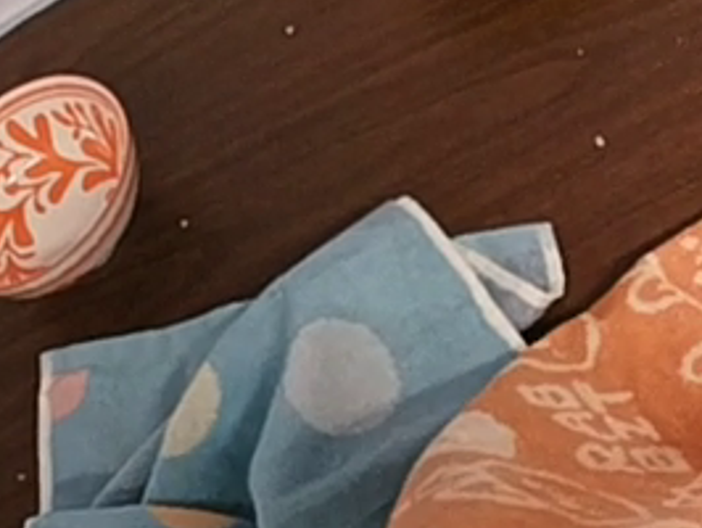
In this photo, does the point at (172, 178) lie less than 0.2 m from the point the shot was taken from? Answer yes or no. no
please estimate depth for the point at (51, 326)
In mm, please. around 423 mm
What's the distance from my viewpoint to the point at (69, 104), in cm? around 42.0 cm
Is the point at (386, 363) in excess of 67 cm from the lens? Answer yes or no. no
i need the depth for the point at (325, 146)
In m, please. around 0.426 m
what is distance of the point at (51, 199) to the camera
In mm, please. around 440 mm
